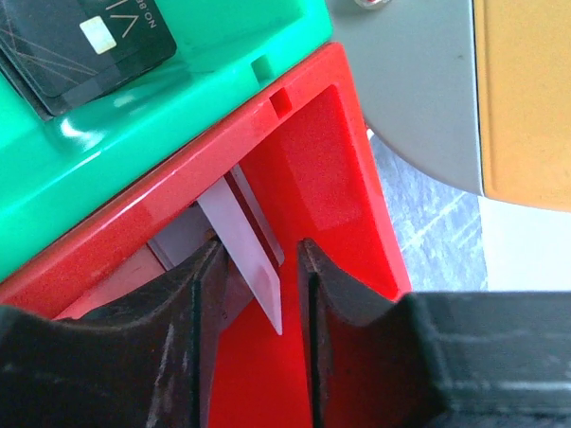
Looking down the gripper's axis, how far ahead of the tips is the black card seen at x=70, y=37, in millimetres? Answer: about 39 millimetres
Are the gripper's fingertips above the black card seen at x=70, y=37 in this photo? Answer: no
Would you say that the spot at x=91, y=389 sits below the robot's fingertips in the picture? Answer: yes
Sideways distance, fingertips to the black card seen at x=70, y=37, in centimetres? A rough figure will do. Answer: left by 7 centimetres
